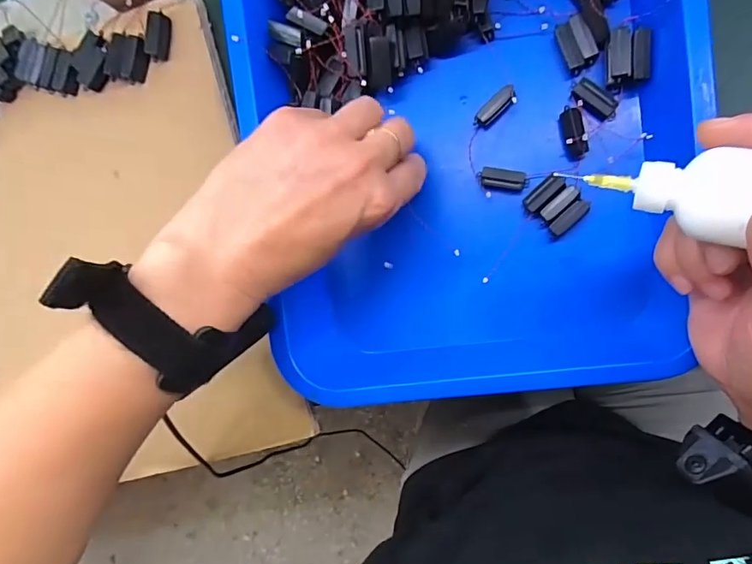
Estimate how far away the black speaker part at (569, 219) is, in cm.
30.6
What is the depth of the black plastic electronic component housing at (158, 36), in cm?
32.9
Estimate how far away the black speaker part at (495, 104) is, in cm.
31.1
